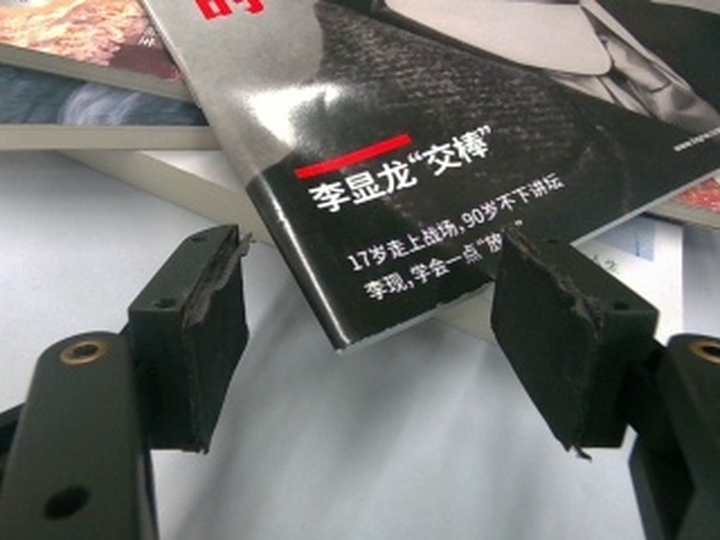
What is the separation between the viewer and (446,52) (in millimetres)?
129

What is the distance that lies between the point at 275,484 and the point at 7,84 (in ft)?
0.380

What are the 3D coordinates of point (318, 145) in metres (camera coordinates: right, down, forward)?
(-0.009, -0.027, 0.105)

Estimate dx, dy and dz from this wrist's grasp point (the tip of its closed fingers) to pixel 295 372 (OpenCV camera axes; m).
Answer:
(-0.020, 0.023, 0.006)

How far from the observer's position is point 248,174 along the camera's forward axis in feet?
0.328

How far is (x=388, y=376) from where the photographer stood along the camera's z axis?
0.121 metres

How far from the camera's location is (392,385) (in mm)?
120

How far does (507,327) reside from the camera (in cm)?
9.3

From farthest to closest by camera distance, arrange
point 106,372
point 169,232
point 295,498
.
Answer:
point 169,232
point 295,498
point 106,372

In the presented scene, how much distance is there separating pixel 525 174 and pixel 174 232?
9.1cm

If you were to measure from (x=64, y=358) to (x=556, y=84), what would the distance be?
0.424 feet

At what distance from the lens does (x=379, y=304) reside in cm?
9.1

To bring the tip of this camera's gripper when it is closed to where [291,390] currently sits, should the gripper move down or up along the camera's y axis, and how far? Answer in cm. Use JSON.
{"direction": "down", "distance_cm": 2.7}

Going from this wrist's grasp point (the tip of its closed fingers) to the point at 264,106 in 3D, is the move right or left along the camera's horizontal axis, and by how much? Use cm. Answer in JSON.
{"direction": "left", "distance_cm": 2.6}

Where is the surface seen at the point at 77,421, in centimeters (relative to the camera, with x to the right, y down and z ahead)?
(-3.2, 1.7, 5.3)

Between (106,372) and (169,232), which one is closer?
(106,372)

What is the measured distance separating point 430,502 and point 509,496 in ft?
0.060

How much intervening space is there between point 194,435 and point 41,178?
104 mm

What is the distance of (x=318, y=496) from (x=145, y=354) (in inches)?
2.21

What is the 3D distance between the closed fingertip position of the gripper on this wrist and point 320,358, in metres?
0.026

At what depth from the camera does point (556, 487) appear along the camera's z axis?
113mm

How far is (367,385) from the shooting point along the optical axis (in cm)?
11.9

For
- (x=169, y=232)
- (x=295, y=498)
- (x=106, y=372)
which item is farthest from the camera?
(x=169, y=232)

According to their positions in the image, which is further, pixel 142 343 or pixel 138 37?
pixel 138 37

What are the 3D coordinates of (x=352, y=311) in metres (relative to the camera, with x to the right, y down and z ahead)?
(-0.002, 0.008, 0.090)

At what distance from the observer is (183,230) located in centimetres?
13.2

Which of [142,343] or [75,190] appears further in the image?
[75,190]
